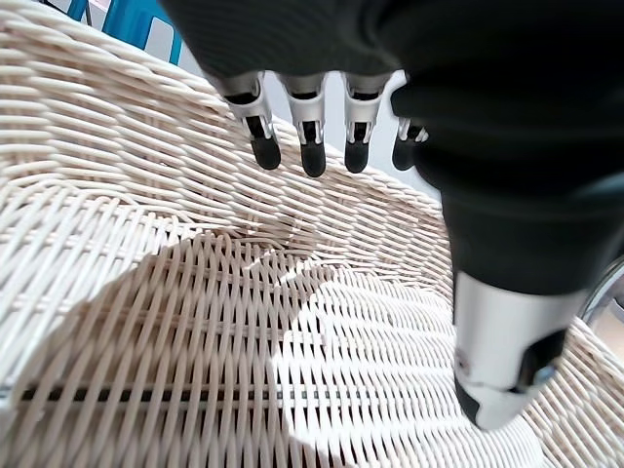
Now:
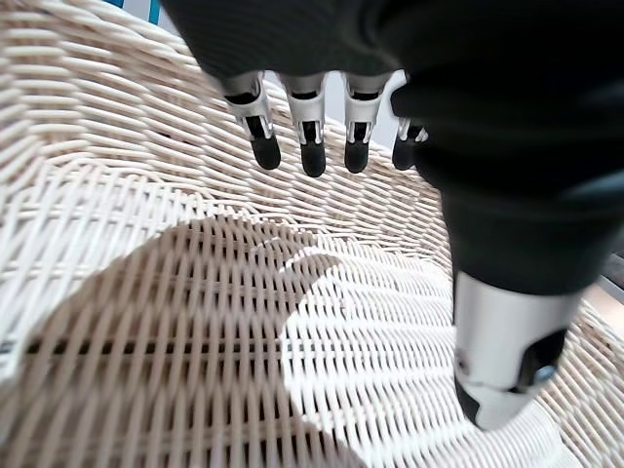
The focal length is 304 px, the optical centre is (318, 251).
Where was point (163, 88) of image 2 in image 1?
[139, 108]
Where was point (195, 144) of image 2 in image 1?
[173, 166]
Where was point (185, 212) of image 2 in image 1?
[157, 236]
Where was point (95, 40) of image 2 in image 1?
[65, 60]
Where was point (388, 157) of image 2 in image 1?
[382, 181]
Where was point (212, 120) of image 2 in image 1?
[190, 141]
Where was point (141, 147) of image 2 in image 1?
[115, 168]
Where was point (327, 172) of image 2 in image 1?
[317, 194]
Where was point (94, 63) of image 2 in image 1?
[65, 83]
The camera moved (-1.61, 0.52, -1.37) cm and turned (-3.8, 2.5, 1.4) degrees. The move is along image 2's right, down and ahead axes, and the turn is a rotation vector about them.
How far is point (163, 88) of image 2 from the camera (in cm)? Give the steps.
In image 1: (139, 108)
Lens distortion: small
Corrected for the turn = (139, 108) rotated by (3.8, -2.5, -1.4) degrees = (110, 83)
Shift in x = 110 − 163 = -53 px
Pixels from centre = 110 − 318 = -208 px
Depth = (focal length × move right − pixels from centre × move ahead) ÷ shift = (304 × (-1.61) − (-208) × (-1.37)) ÷ (-53) = (-489.44 − 284.96) ÷ (-53) = -774.4 ÷ (-53) = 14.6 cm
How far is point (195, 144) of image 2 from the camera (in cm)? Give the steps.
In image 1: (173, 166)
Lens distortion: small
Corrected for the turn = (173, 166) rotated by (3.8, -2.5, -1.4) degrees = (151, 146)
Shift in x = 151 − 195 = -44 px
Pixels from centre = 151 − 318 = -167 px
Depth = (focal length × move right − pixels from centre × move ahead) ÷ shift = (304 × (-1.61) − (-167) × (-1.37)) ÷ (-44) = (-489.44 − 228.79) ÷ (-44) = -718.23 ÷ (-44) = 16.3 cm
